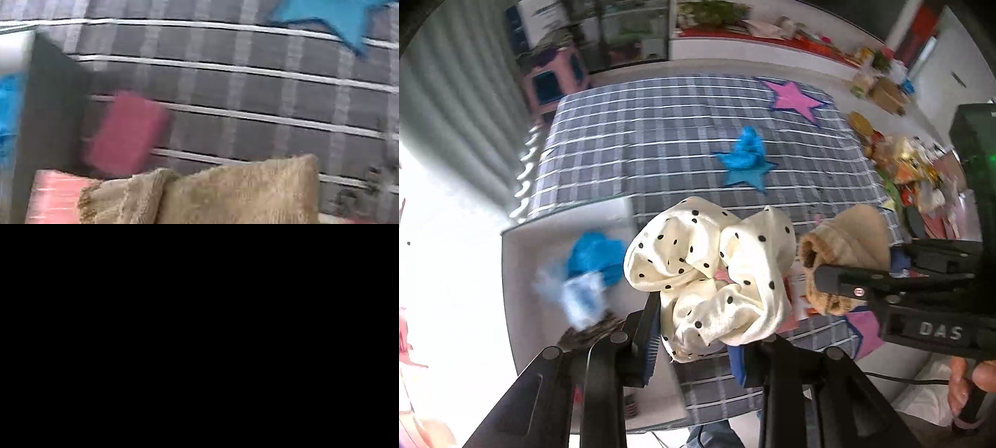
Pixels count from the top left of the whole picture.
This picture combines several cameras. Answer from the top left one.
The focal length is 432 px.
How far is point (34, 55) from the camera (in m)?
0.301
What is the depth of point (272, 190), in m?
0.087
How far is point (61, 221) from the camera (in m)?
0.202
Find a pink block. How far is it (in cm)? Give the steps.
Position in the image: (130, 131)
Endpoints: (99, 125), (153, 150)
Apparent size = sqrt((153 - 99)^2 + (150 - 125)^2) = 60 px
Actual size ≈ 5.0 cm
Distance = focal length * actual size / apparent size = 432 * 5.0 / 60 = 36.0 cm
